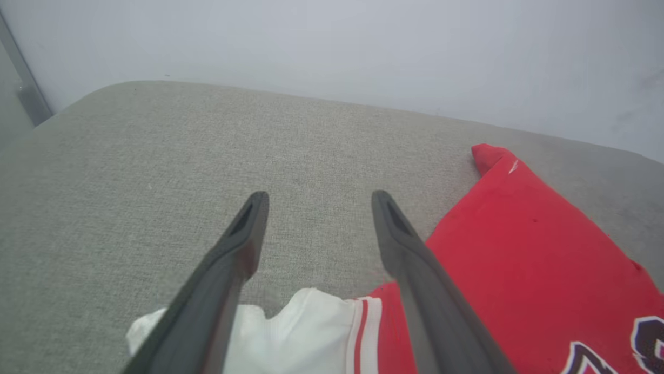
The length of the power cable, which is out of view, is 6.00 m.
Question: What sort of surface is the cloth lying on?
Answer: The cloth is lying on a grey, textured surface.

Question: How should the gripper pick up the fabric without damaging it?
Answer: It should pinch a raised fold gently and lift slowly so the fabric doesn't snag or stretch.

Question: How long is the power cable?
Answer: The power cable is 6.00 m long.

Question: Guess how far the white panel at pixel x=304, y=329 is from the lens. Answer in meters. Tell me briefly.
Answer: Around 0.154 m.

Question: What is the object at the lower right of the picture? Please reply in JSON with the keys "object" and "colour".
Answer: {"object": "piece of fabric", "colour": "red"}

